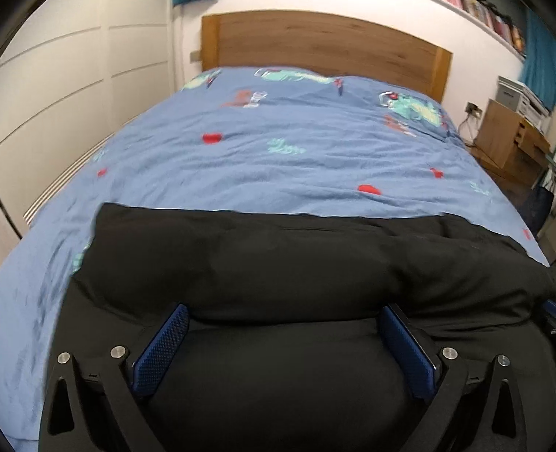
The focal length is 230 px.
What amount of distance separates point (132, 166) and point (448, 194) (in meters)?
0.682

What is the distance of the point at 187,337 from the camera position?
0.338 ft

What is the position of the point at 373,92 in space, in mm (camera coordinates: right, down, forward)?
(426, -613, 825)

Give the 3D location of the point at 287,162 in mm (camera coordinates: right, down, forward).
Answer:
(17, -118, 408)

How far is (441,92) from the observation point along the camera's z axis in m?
0.999

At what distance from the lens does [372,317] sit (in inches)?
4.23

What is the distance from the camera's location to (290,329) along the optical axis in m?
0.106

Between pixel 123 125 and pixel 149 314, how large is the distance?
4.194 feet

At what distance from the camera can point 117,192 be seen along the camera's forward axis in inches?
13.05

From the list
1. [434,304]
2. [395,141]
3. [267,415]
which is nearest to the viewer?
[267,415]

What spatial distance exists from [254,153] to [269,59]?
1147mm

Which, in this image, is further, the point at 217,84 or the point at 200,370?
the point at 217,84

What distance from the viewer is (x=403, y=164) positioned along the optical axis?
45.8 cm

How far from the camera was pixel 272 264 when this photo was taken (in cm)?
11.1

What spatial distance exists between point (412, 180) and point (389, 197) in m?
0.116

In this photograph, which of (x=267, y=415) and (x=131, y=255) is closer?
(x=267, y=415)

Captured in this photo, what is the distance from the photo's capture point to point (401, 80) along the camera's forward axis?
1.044m

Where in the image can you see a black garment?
[278, 246]
